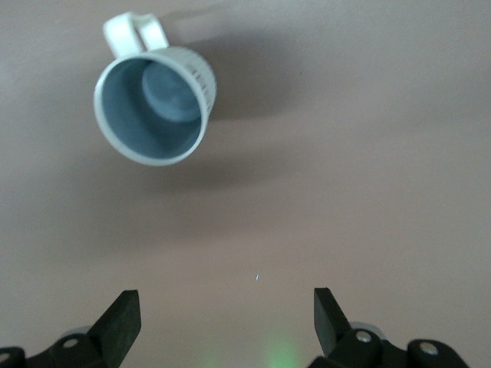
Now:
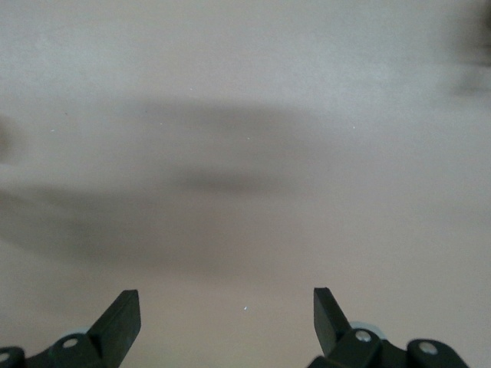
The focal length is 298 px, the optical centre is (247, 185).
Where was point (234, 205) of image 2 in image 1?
[194, 170]
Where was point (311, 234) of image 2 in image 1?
[307, 173]
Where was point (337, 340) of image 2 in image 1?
on the gripper
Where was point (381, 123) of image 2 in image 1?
out of view
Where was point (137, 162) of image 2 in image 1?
[50, 159]
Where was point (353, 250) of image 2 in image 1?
[368, 175]
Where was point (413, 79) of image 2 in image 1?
out of view
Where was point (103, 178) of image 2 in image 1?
[21, 193]
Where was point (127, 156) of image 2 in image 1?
[34, 156]
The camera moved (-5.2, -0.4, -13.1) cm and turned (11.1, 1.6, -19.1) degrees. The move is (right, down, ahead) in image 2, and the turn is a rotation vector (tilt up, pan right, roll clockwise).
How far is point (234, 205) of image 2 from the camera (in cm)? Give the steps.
In image 1: (194, 170)
Lens distortion: small
With the camera's turn undone = (194, 170) rotated by (-11.1, -1.6, 19.1) degrees = (184, 209)
Disparity in x = 184 - 234 = -50 px
Pixels from centre = 184 - 247 = -63 px
Depth = (focal length * move right - pixels from centre * move ahead) / disparity = (298 * (-5.2) - (-63) * (-13.1)) / (-50) = (-1549.6 - 825.3) / (-50) = -2374.9 / (-50) = 47.5 cm
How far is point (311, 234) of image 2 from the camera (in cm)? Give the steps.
In image 1: (307, 173)
Lens distortion: small
With the camera's turn undone = (307, 173) rotated by (-11.1, -1.6, 19.1) degrees = (290, 249)
Disparity in x = 290 - 311 = -21 px
Pixels from centre = 290 - 247 = 43 px
Depth = (focal length * move right - pixels from centre * move ahead) / disparity = (298 * (-5.2) - 43 * (-13.1)) / (-21) = (-1549.6 - (-563.3)) / (-21) = -986.3 / (-21) = 47.0 cm
